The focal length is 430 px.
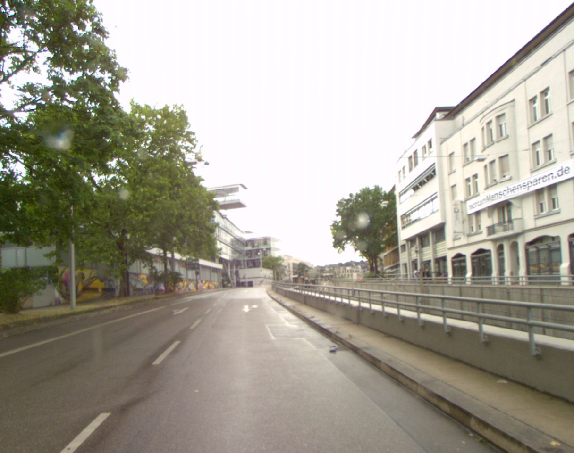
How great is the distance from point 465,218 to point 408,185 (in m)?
16.6

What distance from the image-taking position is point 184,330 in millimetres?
13796

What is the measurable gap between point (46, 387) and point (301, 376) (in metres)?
4.34

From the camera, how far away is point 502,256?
3938 cm

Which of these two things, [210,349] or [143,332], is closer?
[210,349]

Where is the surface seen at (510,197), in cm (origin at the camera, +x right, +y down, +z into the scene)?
(1749, -201, 3740)

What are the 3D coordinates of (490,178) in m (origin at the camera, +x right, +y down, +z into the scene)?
(17.35, -3.78, 40.83)

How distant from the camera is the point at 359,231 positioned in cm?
8224

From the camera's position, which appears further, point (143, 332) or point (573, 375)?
point (143, 332)

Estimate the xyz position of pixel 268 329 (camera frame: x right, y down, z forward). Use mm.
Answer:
(-674, 3348, 13514)

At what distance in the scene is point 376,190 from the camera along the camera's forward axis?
274ft

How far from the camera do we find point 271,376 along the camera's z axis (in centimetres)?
707

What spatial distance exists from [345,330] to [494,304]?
1133cm

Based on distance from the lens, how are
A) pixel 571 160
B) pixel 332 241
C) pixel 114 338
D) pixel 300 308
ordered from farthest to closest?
1. pixel 332 241
2. pixel 571 160
3. pixel 300 308
4. pixel 114 338

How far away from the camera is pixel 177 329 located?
14337 mm

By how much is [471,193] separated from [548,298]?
98.6 ft

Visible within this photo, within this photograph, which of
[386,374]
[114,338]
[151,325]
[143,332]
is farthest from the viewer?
[151,325]

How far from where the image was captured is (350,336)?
34.5 feet

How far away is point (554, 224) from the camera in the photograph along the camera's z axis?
33.3m

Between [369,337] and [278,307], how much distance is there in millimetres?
13609

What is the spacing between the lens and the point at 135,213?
79.7ft

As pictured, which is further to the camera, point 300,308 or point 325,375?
point 300,308

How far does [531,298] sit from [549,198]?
1943 centimetres
